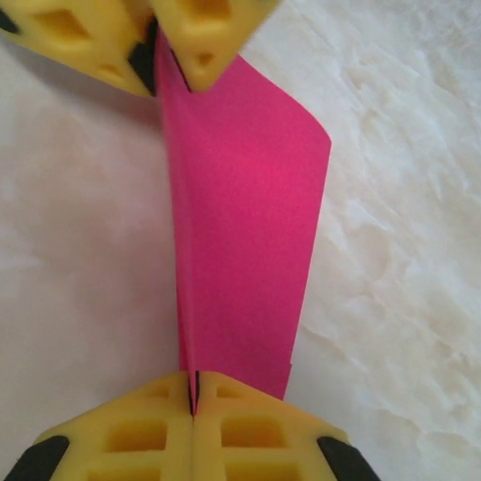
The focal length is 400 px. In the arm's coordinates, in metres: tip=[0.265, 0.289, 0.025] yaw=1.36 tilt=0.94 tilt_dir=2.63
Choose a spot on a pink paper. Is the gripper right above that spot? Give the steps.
Pink paper: pixel (249, 152)
Where the gripper would land: (170, 398)
Gap right in the picture ≈ 0.029 m
Gap up in the picture ≈ 0.089 m
Picture right, in the arm's axes = (cos(yaw), sin(yaw)) = (cos(1.36), sin(1.36)) = (0.209, 0.978)
Picture up, in the arm's axes = (-sin(yaw), cos(yaw)) = (-0.978, 0.209)
Move = gap right × picture right + gap up × picture up = 0.029 × (0.209, 0.978) + 0.089 × (-0.978, 0.209) = (-0.081, 0.047) m
Target = tip + move = (0.265, 0.289) + (-0.081, 0.047) = (0.184, 0.336) m
Length of the move = √((-0.081)² + 0.047²) = 0.094 m
Lined up (within 0.02 m)? 0.094 ≥ 0.02, so no
